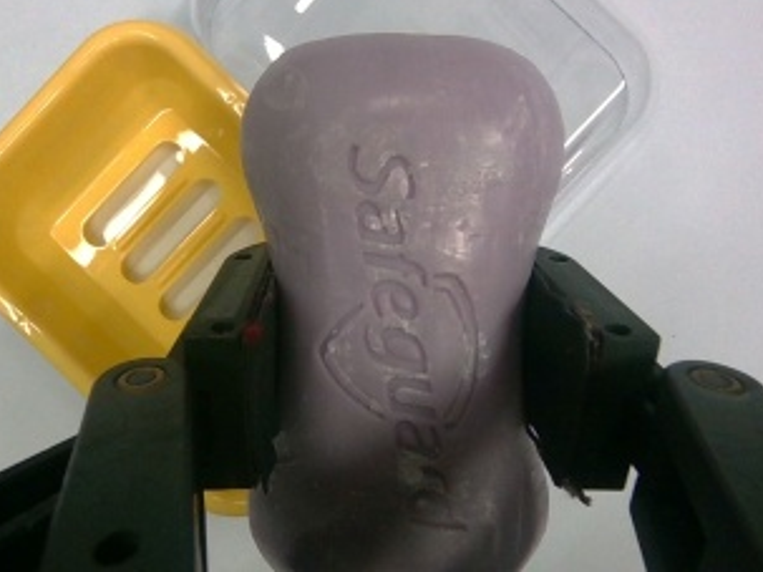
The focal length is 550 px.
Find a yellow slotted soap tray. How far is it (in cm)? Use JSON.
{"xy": [99, 217], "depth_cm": 17.7}
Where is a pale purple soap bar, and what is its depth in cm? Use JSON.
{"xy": [401, 134], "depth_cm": 6.4}
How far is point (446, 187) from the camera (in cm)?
6.5
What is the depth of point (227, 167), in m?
0.174
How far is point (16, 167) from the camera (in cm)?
15.7
